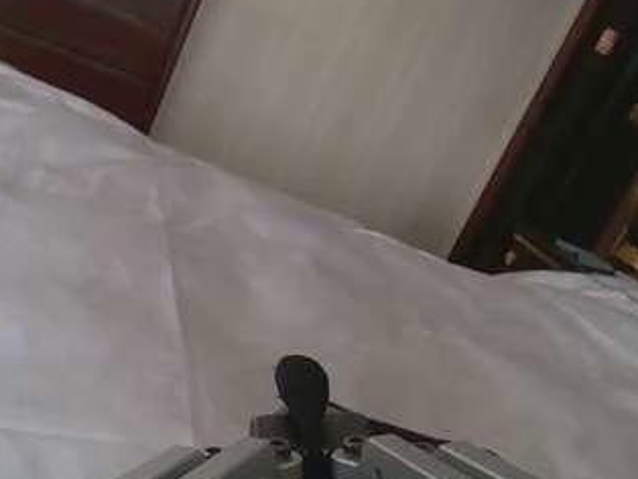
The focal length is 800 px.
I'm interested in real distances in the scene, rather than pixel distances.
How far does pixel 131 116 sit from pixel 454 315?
1.869 meters

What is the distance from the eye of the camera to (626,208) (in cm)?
252.0

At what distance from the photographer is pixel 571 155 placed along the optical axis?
3604mm

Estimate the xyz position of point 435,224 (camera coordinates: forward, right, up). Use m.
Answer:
(3.720, 0.530, 0.069)

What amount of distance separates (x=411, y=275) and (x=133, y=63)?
5.645ft

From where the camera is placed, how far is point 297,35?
3.231 metres

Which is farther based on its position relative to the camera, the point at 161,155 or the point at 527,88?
the point at 527,88

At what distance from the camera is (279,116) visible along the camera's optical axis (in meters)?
3.333

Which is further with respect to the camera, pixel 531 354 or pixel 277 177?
pixel 277 177

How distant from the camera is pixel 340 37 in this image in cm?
328.1

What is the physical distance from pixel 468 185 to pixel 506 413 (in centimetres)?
294.0

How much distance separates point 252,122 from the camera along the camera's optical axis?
331.1 cm

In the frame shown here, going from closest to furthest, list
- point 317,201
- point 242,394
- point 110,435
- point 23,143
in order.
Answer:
point 110,435 < point 242,394 < point 23,143 < point 317,201

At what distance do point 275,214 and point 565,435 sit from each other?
1.581ft

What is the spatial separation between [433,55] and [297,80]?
593 mm

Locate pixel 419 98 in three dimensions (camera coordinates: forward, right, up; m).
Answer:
(3.470, 0.426, 0.604)

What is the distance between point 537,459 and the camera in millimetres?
750

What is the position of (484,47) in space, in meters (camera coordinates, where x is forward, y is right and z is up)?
(3.467, 0.700, 0.817)

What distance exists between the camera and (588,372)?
1.164 meters

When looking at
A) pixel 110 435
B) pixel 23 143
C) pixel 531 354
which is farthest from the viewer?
pixel 531 354

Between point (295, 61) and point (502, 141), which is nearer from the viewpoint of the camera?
point (295, 61)

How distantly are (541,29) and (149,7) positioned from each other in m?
1.771

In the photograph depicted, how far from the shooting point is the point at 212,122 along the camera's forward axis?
3263 mm
